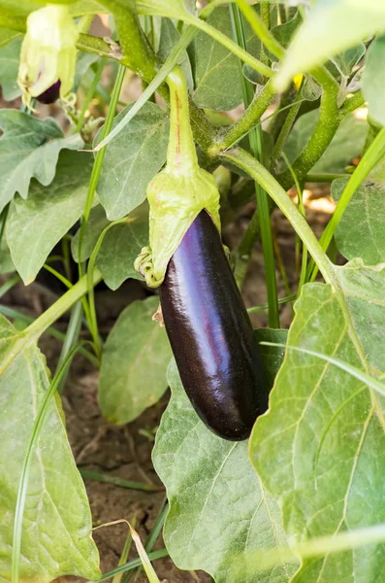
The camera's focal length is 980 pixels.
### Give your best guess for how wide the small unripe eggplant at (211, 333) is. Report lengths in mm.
My estimate is 50 millimeters.

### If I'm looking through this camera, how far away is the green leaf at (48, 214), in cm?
The depth is 74.4 centimeters.

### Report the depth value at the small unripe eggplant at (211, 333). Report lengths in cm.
Depth: 59.7 centimeters.

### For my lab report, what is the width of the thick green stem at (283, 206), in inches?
Around 0.3 inches, I'd say.

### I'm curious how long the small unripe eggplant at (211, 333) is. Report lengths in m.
around 0.133 meters

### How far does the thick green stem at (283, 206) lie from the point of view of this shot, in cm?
Approximately 61.5 centimeters.

